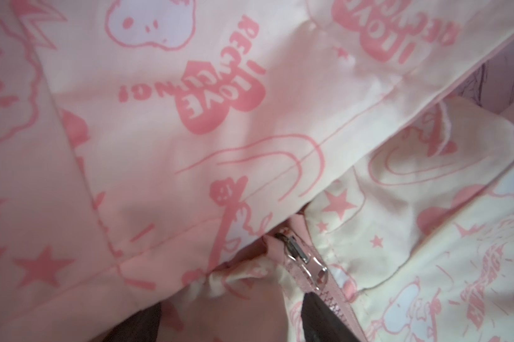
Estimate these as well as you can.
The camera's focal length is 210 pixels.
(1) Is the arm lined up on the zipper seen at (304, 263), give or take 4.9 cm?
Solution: Yes
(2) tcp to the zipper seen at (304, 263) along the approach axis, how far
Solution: 0.013 m
